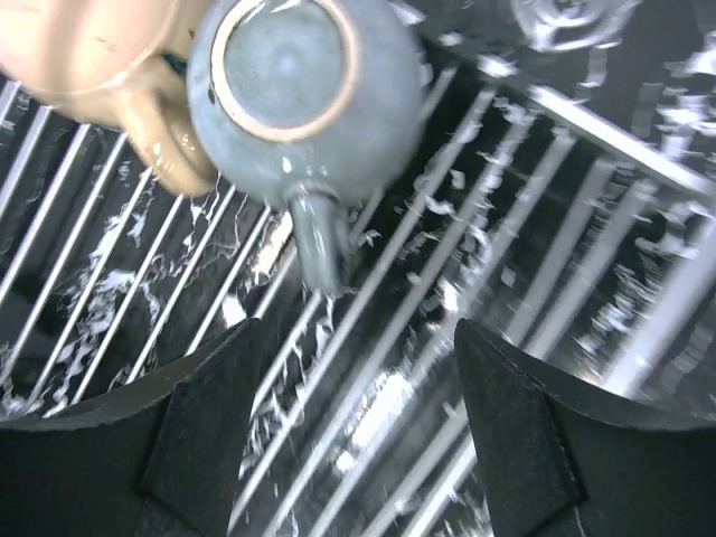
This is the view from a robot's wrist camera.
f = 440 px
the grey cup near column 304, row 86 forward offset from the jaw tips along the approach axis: 3 in.
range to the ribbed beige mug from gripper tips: 6 in.
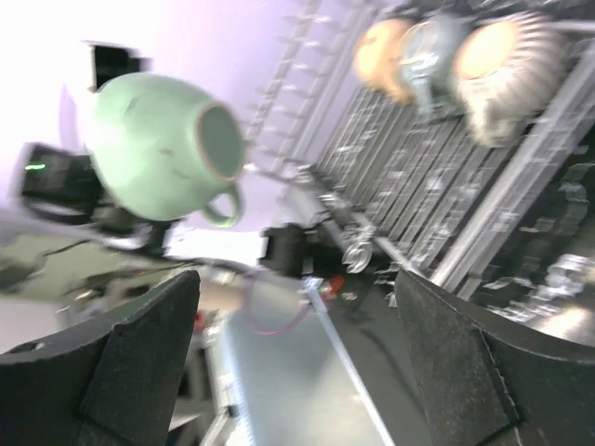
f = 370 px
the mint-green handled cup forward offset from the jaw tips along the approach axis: 3 in.
